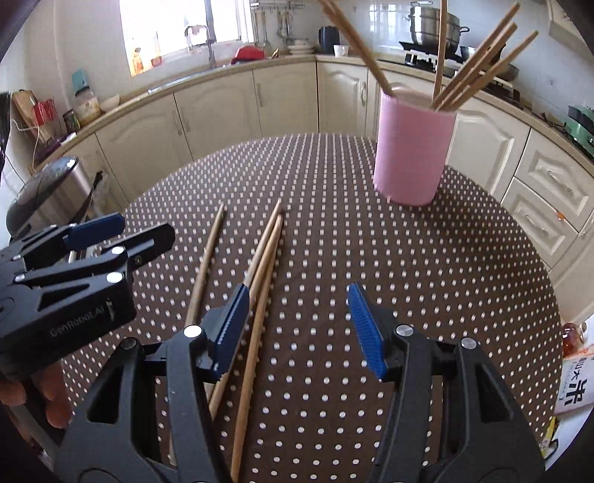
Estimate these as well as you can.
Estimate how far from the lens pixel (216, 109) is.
100.5 cm
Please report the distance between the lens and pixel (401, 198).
23.2 cm
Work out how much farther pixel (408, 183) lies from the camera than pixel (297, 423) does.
11.3 cm
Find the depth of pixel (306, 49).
137.3 cm
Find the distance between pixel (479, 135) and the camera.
63.7 cm
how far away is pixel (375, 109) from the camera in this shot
103.2 cm
